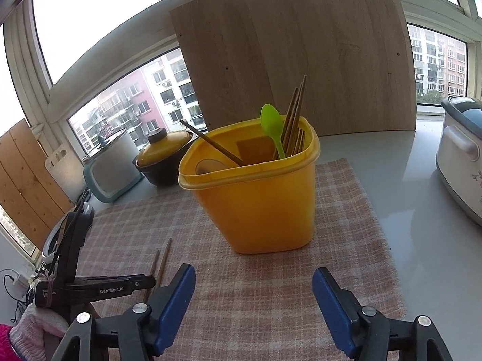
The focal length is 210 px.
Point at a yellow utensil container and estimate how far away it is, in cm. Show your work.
Position in the image: (261, 206)
Endpoints: (200, 204), (314, 179)
Size in pixels = √((314 - 200)² + (204 - 179)²) = 117 px
Real size ≈ 11.6 cm
Distance = focal length × real size / size in pixels = 210 × 11.6 / 117 = 20.8 cm
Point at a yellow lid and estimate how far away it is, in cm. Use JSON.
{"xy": [163, 143], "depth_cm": 43.0}
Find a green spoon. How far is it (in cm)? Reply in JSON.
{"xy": [271, 120], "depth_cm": 21.8}
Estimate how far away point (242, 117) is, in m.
0.453
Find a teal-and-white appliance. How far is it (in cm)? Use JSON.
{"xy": [110, 172], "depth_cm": 46.9}
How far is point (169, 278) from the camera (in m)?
0.284
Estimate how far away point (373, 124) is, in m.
0.423
